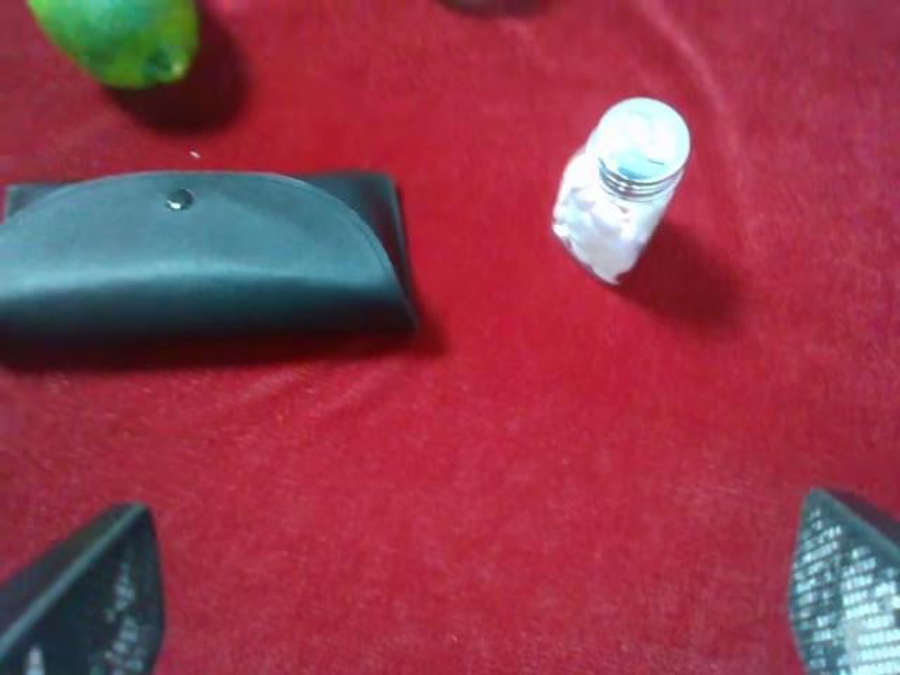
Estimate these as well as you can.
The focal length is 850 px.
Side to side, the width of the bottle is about 4.0 centimetres.
